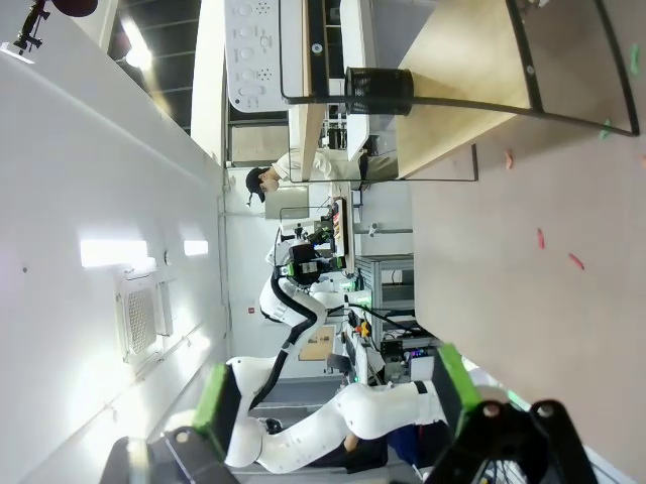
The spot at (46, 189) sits 1.66 meters from the camera.
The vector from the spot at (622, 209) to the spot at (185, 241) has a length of 4.42 meters.
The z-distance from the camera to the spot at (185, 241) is 4.23 meters.
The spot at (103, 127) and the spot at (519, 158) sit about 2.78 meters from each other.
